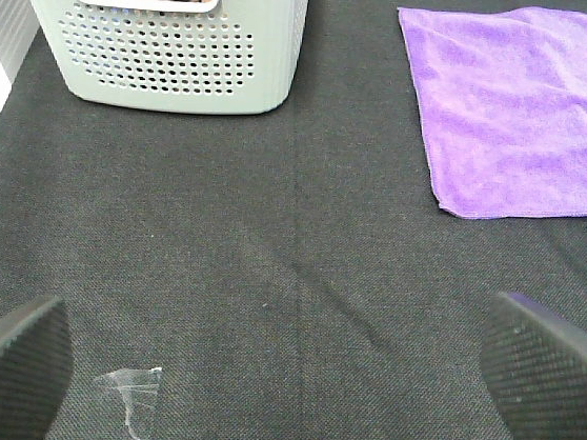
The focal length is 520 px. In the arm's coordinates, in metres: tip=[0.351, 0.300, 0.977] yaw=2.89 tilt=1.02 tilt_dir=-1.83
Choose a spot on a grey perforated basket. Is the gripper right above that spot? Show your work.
Grey perforated basket: at (184, 51)
Going straight down, the gripper lands: below the image
Error right in the image ≈ -0.074 m
Error up in the image ≈ 0.329 m
Image right, in the arm's axes = (cos(yaw), sin(yaw)) = (cos(2.89), sin(2.89)) = (-0.969, 0.249)
Image up, in the arm's axes = (-sin(yaw), cos(yaw)) = (-0.249, -0.969)
Move = error right × image right + error up × image up = -0.074 × (-0.969, 0.249) + 0.329 × (-0.249, -0.969) = (-0.010, -0.337) m
Target = tip + move = (0.351, 0.300) + (-0.010, -0.337) = (0.341, -0.037) m
Length of the move = √((-0.010)² + (-0.337)²) = 0.337 m
Lined up (within 0.02 m)? 0.337 ≥ 0.02, so no
